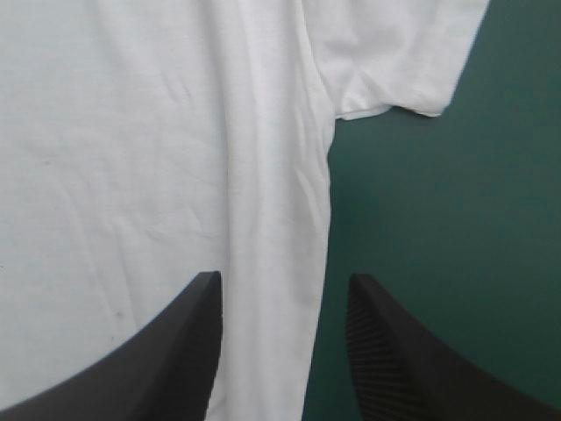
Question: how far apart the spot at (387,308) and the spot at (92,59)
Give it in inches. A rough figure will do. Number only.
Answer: 8

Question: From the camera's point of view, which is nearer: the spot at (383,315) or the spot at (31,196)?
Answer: spot at (383,315)

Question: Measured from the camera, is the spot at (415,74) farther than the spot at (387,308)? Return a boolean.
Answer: True

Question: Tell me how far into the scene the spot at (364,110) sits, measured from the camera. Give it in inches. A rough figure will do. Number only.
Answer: 9

